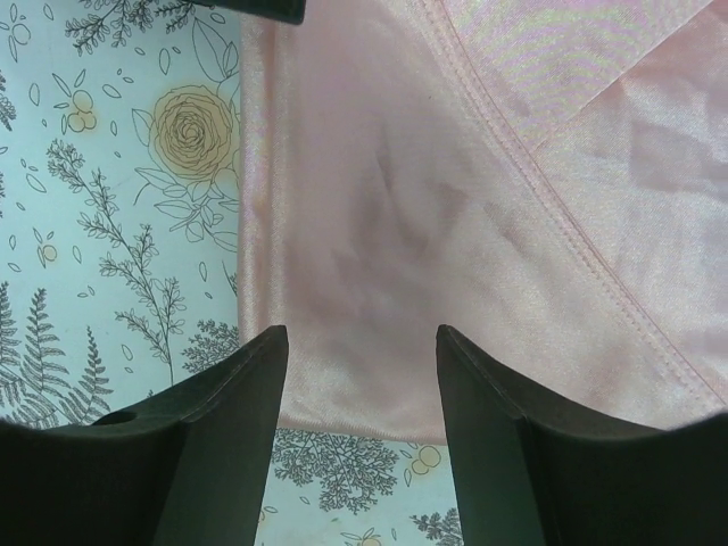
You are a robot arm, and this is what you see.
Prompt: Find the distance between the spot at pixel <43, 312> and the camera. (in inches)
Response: 8.5 inches

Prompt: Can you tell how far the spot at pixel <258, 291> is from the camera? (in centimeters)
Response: 20.1 centimeters

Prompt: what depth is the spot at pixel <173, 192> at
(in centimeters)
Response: 19.5 centimeters

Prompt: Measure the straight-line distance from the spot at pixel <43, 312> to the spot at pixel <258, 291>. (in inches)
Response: 4.4 inches

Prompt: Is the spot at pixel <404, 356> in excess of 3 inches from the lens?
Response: yes

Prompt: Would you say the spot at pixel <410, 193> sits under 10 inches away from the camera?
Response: yes

